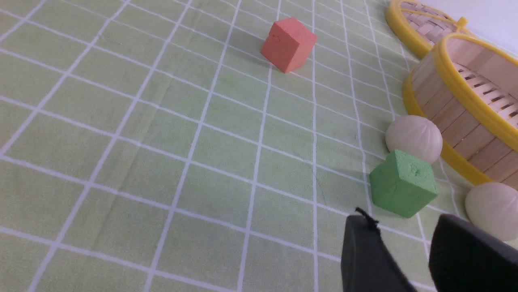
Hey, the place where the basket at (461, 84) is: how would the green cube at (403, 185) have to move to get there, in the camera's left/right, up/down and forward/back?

3.5 inches to the right, 3.5 inches up, 3.3 inches forward

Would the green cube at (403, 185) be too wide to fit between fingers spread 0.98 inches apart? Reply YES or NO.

YES

